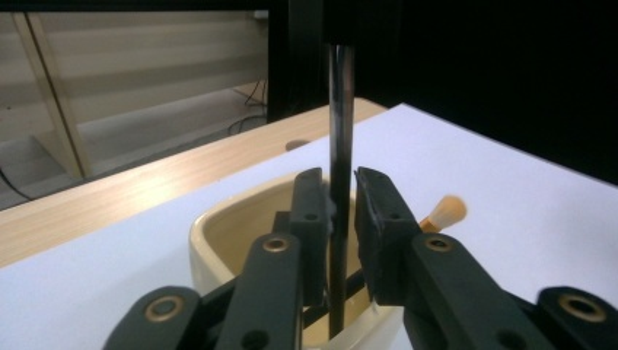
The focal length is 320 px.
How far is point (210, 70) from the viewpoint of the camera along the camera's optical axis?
4.909ft

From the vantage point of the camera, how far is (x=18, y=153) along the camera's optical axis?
121.6 cm

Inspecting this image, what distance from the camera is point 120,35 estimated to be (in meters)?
1.140

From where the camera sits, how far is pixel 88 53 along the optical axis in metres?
1.092

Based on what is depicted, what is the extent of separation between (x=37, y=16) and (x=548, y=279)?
4.461 feet

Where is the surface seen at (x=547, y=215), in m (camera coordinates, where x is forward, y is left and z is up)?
(0.355, -0.269, -0.045)

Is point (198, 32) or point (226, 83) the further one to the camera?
point (226, 83)

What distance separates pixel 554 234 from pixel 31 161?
5.449 ft

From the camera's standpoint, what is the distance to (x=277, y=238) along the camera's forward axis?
7.3 cm

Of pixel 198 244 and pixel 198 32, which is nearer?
pixel 198 244

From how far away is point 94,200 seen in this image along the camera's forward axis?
0.310 metres

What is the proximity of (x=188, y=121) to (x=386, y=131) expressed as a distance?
1.420m

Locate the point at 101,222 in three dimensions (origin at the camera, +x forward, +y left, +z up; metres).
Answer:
(0.286, 0.190, -0.043)

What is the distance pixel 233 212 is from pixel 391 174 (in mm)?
276

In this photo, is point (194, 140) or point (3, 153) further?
point (194, 140)

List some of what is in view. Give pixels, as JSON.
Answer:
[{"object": "thin black stick", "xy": [338, 146]}]

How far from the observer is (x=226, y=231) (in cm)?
14.6

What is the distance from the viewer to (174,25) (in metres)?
1.268
